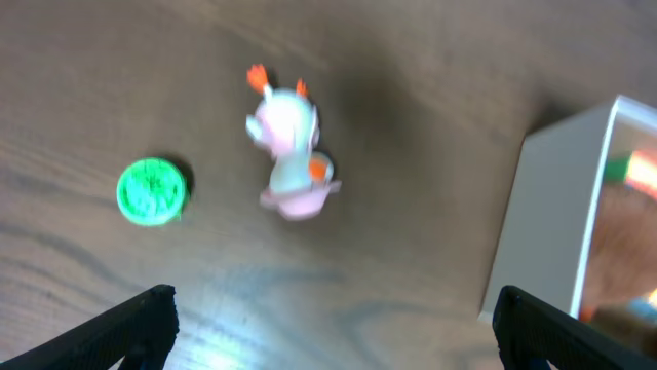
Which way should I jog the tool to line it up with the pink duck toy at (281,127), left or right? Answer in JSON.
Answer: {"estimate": "left"}
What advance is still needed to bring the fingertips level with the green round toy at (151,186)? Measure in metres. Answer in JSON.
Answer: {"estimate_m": 0.166}
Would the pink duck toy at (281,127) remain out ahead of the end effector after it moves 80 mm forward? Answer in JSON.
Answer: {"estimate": true}
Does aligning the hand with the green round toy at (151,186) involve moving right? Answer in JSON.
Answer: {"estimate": false}
